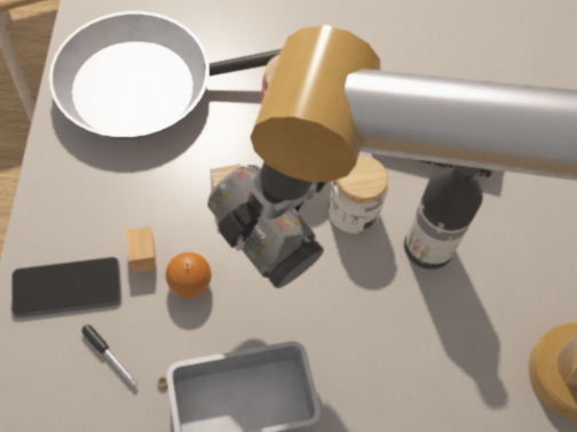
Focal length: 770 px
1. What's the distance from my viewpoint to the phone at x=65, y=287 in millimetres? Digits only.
1018
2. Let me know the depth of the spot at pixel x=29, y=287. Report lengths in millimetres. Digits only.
1015
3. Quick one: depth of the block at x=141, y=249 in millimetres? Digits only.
1016
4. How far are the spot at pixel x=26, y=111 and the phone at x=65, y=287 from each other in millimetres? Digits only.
1139
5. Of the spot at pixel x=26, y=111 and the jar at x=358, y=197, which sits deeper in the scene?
spot at pixel x=26, y=111
